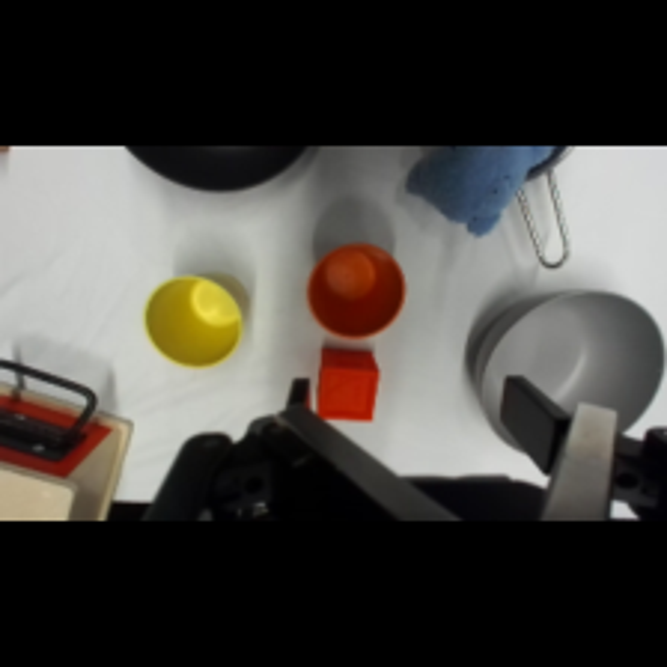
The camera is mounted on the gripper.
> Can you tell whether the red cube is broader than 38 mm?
yes
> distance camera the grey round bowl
~397 mm
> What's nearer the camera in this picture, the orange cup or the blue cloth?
the blue cloth
